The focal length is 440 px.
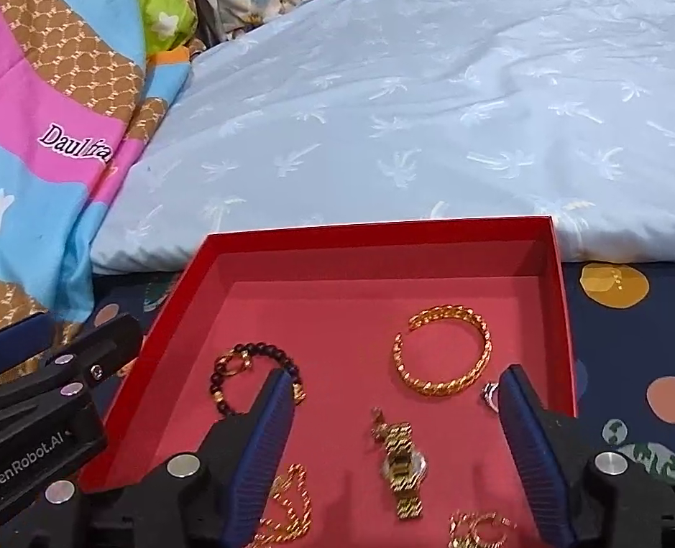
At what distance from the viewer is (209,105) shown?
0.568 meters

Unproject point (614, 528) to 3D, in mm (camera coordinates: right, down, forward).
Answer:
(42, 41, 52)

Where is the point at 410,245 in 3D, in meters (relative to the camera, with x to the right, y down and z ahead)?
(0.046, -0.018, 0.278)

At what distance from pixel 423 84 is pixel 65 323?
0.443 m

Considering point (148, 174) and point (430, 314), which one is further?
point (148, 174)

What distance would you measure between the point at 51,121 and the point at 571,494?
0.623 meters

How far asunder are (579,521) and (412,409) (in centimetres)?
17.6

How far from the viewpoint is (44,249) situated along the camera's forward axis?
0.362 meters

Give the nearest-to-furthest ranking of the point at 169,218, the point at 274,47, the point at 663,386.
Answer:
the point at 663,386, the point at 169,218, the point at 274,47

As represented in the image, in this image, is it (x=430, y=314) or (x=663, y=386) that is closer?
(x=663, y=386)

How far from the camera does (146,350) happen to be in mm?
258

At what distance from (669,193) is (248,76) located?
58.2cm

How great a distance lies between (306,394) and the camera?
258 mm

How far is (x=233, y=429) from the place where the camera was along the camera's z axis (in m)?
0.091

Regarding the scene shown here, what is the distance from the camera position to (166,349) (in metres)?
0.276

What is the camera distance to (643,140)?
289mm

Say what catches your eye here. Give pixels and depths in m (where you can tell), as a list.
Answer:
- red tray (379, 237): 0.280 m
- small ring (490, 395)
- gold bangle (441, 352)
- gold chain (292, 509)
- dark bead bracelet (231, 368)
- gold watch (405, 465): 0.202 m

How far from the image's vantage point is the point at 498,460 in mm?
196
